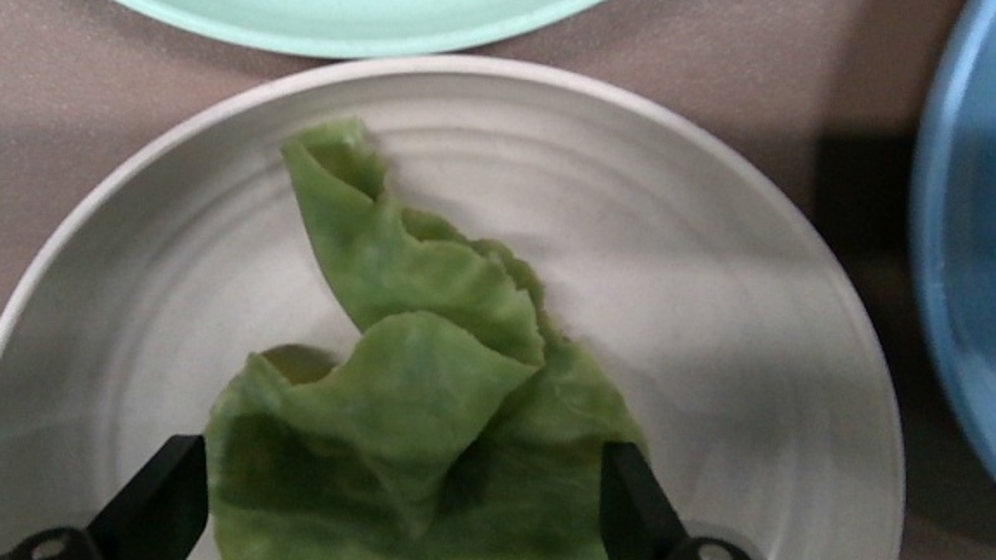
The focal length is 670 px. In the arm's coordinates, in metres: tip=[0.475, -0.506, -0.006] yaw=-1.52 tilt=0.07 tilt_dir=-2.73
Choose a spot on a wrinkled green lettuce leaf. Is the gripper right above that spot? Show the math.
Wrinkled green lettuce leaf: at (416, 456)
Going straight down, the gripper lands at: (405, 473)
Gap right in the image ≈ 0.004 m
Gap up in the image ≈ 0.016 m
Image right, in the arm's axes = (cos(yaw), sin(yaw)) = (cos(-1.52), sin(-1.52)) = (0.051, -0.999)
Image up, in the arm's axes = (-sin(yaw), cos(yaw)) = (0.999, 0.051)
Move = gap right × image right + gap up × image up = 0.004 × (0.051, -0.999) + 0.016 × (0.999, 0.051) = (0.016, -0.003) m
New position = tip + move = (0.475, -0.506) + (0.016, -0.003) = (0.491, -0.509) m
Length of the move = √(0.016² + (-0.003)²) = 0.016 m
Lined up (within 0.02 m)? 0.016 < 0.02, so yes
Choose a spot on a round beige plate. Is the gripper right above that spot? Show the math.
Round beige plate: at (719, 262)
Going straight down, the gripper lands at: (405, 473)
Gap right in the image ≈ 0.071 m
Gap up in the image ≈ 0.053 m
Image right, in the arm's axes = (cos(yaw), sin(yaw)) = (cos(-1.52), sin(-1.52)) = (0.051, -0.999)
Image up, in the arm's axes = (-sin(yaw), cos(yaw)) = (0.999, 0.051)
Move = gap right × image right + gap up × image up = 0.071 × (0.051, -0.999) + 0.053 × (0.999, 0.051) = (0.057, -0.068) m
New position = tip + move = (0.475, -0.506) + (0.057, -0.068) = (0.532, -0.574) m
Length of the move = √(0.057² + (-0.068)²) = 0.089 m
Lined up (within 0.02 m)? 0.089 ≥ 0.02, so no
